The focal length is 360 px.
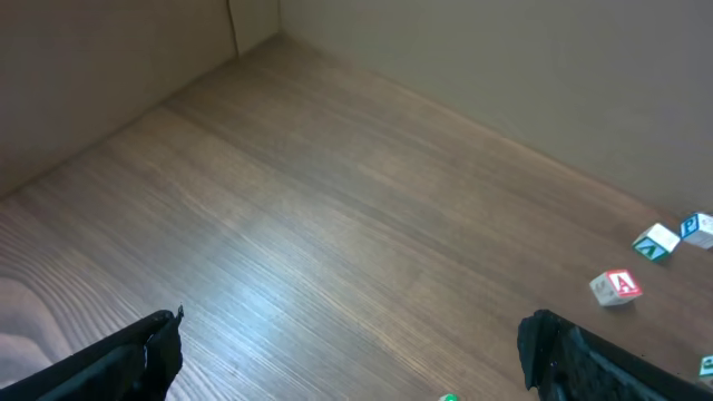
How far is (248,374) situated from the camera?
0.344 metres

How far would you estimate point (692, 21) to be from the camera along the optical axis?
1.171 feet

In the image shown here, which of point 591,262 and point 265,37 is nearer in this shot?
point 591,262

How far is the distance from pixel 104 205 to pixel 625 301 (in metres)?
0.627

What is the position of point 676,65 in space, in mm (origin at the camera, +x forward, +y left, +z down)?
(386, -344, -147)

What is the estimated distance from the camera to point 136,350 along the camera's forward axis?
78mm

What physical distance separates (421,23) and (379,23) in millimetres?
74

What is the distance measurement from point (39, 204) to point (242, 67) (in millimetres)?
353

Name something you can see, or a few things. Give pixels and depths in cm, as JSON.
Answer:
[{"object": "walls", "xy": [111, 67], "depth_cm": 47.3}]

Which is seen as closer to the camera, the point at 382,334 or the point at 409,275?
the point at 382,334

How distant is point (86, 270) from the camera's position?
1.294 ft

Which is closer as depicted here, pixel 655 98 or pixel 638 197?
pixel 655 98

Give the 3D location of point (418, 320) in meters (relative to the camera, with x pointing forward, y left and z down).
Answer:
(0.385, -0.065, 0.127)

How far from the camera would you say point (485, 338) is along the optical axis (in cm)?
37.9

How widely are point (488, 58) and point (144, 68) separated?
487mm

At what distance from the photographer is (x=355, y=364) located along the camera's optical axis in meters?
0.356

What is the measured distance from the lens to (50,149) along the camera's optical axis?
1.497 feet

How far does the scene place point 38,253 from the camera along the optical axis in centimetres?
40.2
